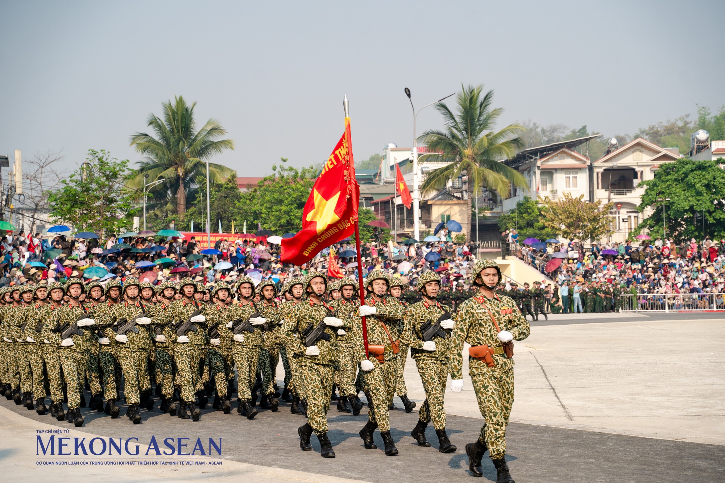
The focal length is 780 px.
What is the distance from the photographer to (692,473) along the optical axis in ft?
23.4

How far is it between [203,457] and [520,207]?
51.9m

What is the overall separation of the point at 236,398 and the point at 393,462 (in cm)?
639

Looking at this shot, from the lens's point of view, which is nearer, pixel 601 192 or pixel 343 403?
pixel 343 403

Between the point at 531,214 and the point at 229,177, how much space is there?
894 inches

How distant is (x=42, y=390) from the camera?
12484 mm

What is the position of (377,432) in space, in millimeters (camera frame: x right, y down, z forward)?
(185, 2405, 9898)

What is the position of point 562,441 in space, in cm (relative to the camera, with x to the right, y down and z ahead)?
(226, 226, 885)

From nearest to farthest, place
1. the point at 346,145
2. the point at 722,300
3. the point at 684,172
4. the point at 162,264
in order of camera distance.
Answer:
the point at 346,145, the point at 162,264, the point at 722,300, the point at 684,172

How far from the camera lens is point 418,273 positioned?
106 feet

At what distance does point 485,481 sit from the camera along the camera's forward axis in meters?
7.18

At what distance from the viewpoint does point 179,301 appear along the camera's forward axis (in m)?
12.1

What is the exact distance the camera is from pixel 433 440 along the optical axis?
9.20 metres

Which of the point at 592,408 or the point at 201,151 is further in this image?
the point at 201,151

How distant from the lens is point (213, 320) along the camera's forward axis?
12.3 m

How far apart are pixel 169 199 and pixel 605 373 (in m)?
44.6

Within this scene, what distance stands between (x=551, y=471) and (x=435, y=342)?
7.14 ft

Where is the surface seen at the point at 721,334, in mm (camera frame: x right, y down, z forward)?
(10133, 2632, 22172)

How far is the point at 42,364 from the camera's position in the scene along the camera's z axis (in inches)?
493

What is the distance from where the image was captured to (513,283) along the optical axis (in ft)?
113

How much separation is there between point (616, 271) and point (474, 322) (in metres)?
31.8

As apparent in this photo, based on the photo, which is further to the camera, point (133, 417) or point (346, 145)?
point (133, 417)

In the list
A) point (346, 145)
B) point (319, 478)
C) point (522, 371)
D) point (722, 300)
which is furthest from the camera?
point (722, 300)
